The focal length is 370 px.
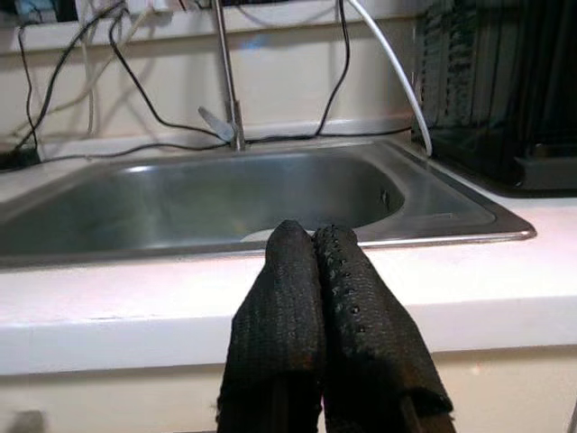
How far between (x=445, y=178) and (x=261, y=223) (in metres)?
0.345

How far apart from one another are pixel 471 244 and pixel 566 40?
19.1 cm

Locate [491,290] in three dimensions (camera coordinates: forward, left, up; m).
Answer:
(0.215, -0.121, -0.046)

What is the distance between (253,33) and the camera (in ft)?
2.130

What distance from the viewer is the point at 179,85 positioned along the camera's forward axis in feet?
2.266

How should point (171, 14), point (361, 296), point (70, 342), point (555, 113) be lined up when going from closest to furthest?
point (361, 296) < point (70, 342) < point (555, 113) < point (171, 14)

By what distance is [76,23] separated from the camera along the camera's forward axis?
2.060 feet

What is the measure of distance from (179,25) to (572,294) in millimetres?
664

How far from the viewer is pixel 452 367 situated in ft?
0.756

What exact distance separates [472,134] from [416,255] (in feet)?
0.724

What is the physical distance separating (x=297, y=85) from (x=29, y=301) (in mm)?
571

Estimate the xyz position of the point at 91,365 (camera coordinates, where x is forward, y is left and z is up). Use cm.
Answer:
(22.0, 12.1, -9.4)

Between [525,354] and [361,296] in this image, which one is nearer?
[361,296]

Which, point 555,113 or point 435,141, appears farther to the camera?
point 435,141

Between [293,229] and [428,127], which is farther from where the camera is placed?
[428,127]

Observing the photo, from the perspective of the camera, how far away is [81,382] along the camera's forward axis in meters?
0.236

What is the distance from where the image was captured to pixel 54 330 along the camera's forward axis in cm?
21.4

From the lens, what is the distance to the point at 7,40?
0.636 metres

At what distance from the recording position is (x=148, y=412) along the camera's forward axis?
0.247m

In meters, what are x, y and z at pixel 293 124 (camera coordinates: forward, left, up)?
(0.713, -0.008, 0.172)

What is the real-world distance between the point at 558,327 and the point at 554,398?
2.74 inches

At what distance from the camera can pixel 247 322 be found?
6.3 centimetres

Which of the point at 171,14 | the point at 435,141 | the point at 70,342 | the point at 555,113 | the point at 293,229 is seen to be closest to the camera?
the point at 293,229
